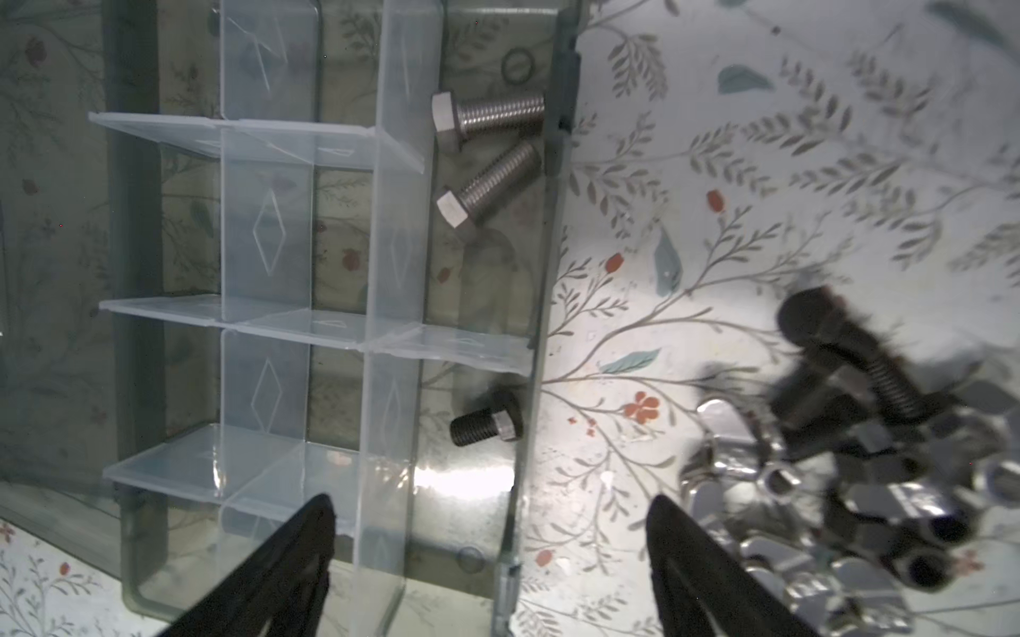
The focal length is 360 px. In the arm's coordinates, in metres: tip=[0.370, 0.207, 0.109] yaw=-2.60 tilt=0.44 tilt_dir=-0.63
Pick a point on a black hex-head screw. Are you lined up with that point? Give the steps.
Black hex-head screw: at (494, 421)
Spot straight below the gripper: (516, 417)
Offset right in the picture ≈ -0.010 m
Offset up in the picture ≈ -0.002 m
Picture right, in the arm's axes = (cos(yaw), sin(yaw)) = (cos(-2.60), sin(-2.60)) = (-0.857, -0.516)
Picture up, in the arm's axes = (-sin(yaw), cos(yaw)) = (0.516, -0.857)
Move = offset right × picture right + offset up × picture up = -0.010 × (-0.857, -0.516) + (-0.002) × (0.516, -0.857) = (0.008, 0.007) m
Goal = tip + move = (0.370, 0.207) + (0.008, 0.007) = (0.378, 0.214) m
Length of the move = √(0.008² + 0.007²) = 0.011 m
Lined up (within 0.02 m)? 0.011 < 0.02, so yes
